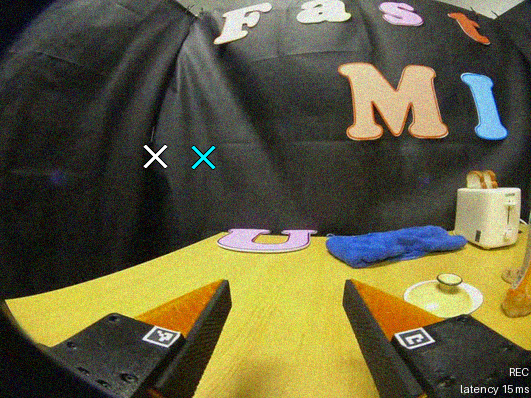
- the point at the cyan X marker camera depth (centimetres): 88.7
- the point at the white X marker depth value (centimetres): 87.6
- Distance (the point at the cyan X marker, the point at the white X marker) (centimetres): 22.2
